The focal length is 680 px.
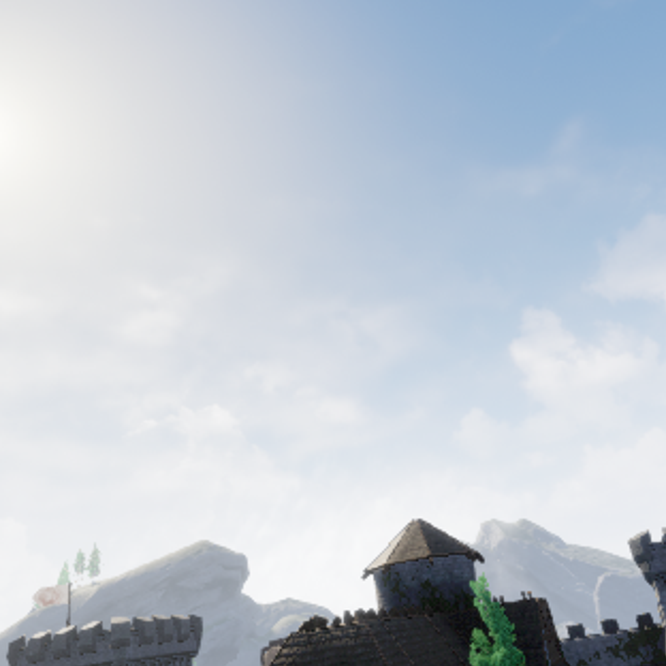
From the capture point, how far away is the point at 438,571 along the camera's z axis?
114 feet

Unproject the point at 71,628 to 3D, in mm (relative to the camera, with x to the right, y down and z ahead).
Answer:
(-20663, 24073, 59169)

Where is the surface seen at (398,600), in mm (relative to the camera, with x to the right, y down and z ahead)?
(3636, 13612, 34964)

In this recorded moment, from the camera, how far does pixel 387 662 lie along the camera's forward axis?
2308 centimetres

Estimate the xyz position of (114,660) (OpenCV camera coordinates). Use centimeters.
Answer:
(-1645, 2554, 5631)

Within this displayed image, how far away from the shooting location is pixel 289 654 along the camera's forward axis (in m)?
25.1

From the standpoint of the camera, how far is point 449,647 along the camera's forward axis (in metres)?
30.0

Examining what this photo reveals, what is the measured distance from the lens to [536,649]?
31.4 metres

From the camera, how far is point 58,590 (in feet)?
200

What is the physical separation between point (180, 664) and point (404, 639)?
43475 millimetres

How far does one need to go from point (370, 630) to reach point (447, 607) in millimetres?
11332

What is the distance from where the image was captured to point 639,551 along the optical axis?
171 feet

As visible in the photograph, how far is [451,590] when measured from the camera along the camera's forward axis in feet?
114

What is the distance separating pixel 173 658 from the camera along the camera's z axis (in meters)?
62.0
